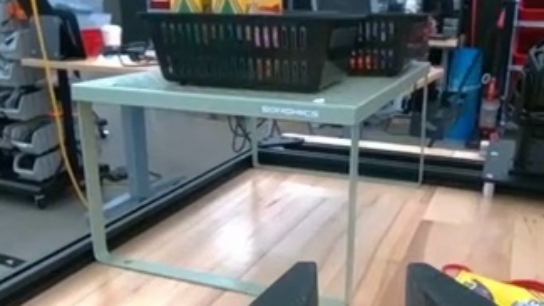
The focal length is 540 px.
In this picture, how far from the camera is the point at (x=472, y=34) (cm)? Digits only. 351
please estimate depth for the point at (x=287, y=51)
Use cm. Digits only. 39
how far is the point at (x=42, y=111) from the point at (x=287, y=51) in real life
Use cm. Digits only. 259
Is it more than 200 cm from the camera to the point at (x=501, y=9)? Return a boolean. true
